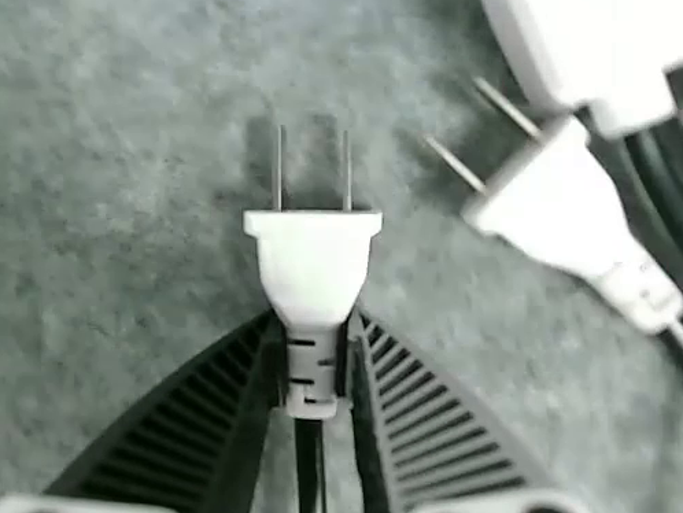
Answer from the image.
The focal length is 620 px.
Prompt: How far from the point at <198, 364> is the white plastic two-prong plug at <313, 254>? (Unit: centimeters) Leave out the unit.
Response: 2.5

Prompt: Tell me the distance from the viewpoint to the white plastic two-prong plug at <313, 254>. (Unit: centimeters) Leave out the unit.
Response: 9.4

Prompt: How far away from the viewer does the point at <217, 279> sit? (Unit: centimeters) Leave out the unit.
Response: 10.0

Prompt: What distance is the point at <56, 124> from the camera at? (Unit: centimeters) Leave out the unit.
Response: 9.5

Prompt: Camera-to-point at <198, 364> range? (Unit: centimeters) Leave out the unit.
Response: 9.7

